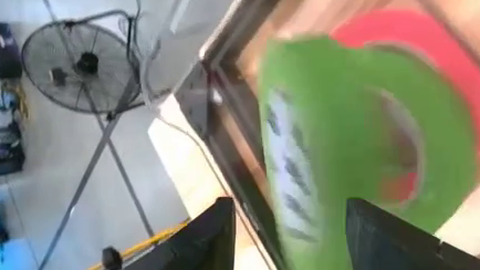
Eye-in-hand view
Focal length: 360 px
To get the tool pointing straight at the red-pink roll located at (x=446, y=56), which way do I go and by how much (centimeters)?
9.2 centimetres to the right, then 3.9 centimetres up.
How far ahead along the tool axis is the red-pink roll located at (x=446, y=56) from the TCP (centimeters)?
10.6 centimetres.
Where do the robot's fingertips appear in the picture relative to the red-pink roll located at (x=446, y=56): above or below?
Below.
